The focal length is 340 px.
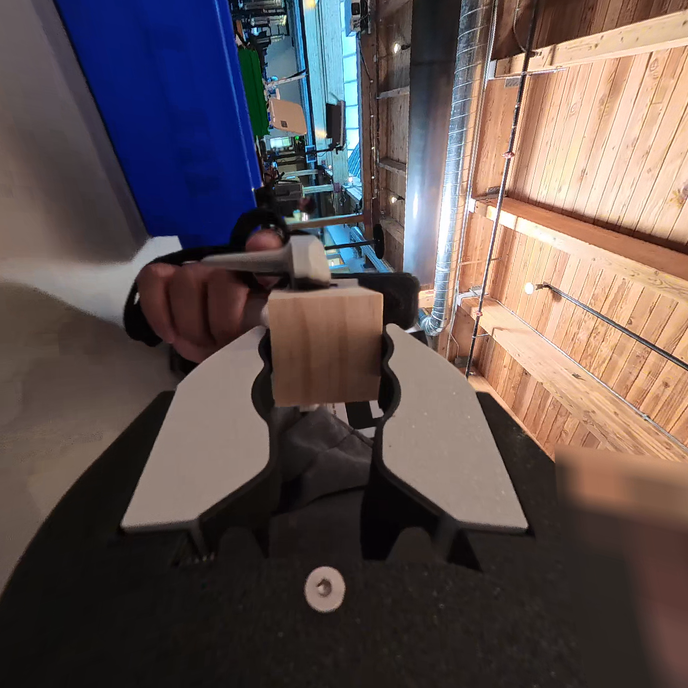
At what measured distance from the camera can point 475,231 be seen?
4.45 meters

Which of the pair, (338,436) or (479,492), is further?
(338,436)

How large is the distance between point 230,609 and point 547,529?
5.4 cm

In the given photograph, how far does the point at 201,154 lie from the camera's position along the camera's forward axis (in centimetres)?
27.4

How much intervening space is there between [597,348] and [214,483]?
3925 millimetres

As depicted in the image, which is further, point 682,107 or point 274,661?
point 682,107

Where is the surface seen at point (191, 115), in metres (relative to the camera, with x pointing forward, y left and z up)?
(0.259, 0.117, 0.173)

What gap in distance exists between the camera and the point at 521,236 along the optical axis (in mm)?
3969

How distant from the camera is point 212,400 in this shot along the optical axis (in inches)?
3.43

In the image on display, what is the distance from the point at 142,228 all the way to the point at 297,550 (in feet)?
1.16

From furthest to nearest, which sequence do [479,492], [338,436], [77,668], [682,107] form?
[682,107], [338,436], [479,492], [77,668]

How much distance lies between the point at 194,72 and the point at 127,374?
0.725 feet

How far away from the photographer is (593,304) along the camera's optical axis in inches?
125.35

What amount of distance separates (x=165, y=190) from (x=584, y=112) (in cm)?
393.7

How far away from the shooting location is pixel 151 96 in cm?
25.1

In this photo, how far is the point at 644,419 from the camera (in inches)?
112.00

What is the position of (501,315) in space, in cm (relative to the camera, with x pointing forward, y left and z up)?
(431.4, -193.2, 34.1)

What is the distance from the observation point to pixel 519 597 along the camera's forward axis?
0.05 metres

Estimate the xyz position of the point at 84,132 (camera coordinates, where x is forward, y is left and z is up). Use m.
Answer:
(0.230, 0.179, 0.145)

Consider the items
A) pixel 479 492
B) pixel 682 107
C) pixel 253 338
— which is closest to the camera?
pixel 479 492

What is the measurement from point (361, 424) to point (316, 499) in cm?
37.4

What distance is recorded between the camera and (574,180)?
10.562 ft

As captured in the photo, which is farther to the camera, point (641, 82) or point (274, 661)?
point (641, 82)
